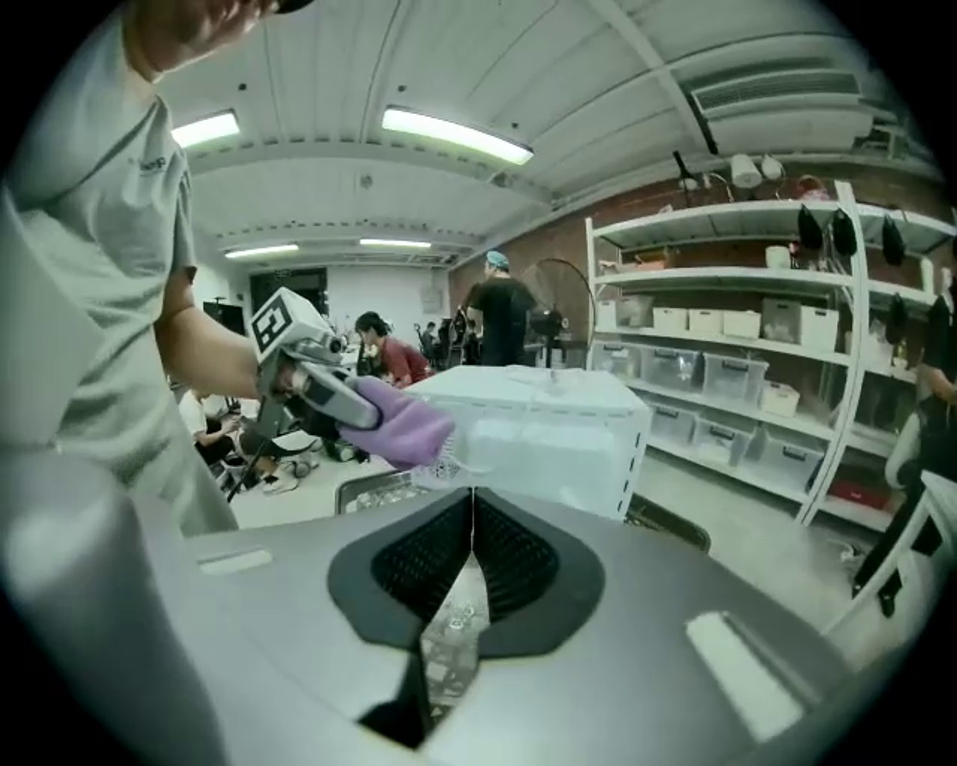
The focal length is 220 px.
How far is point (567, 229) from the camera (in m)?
2.511
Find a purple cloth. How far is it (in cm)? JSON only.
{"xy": [410, 437], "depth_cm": 19.2}
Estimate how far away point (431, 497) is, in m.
0.095
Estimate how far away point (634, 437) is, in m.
0.305
